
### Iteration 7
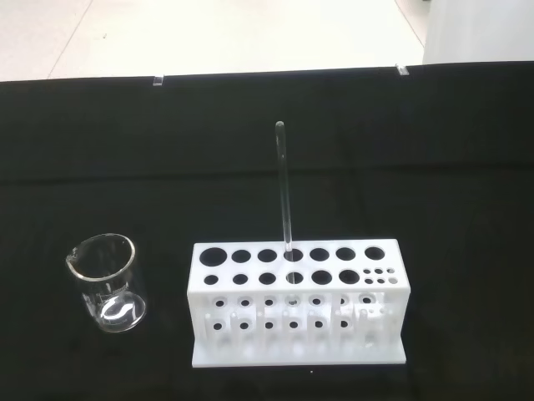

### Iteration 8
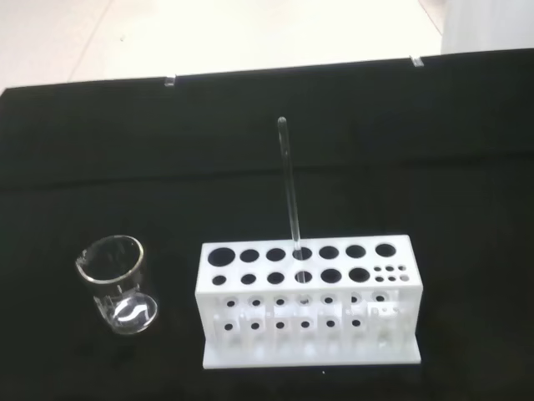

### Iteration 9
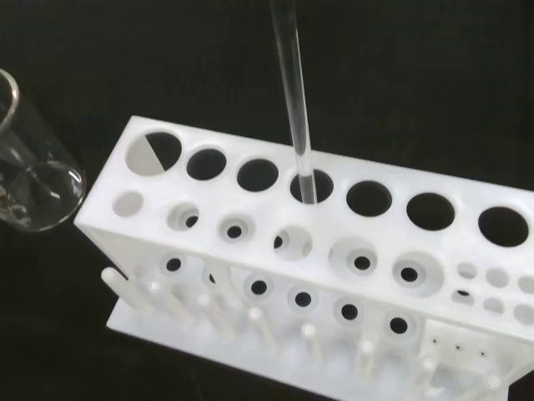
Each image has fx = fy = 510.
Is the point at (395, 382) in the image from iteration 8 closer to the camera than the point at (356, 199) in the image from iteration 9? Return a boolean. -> False
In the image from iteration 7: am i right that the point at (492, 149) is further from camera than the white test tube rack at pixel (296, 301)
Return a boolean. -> True
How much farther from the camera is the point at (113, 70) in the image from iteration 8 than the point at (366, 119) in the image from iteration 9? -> 1.880 meters.
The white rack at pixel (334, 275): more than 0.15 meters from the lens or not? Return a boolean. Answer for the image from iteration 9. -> True
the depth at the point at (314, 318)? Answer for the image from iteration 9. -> 0.301 meters.
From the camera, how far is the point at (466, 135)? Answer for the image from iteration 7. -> 0.886 meters.
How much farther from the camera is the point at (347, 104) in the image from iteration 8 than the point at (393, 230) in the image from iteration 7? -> 0.232 meters.
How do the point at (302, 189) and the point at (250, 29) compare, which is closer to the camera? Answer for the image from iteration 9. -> The point at (302, 189).
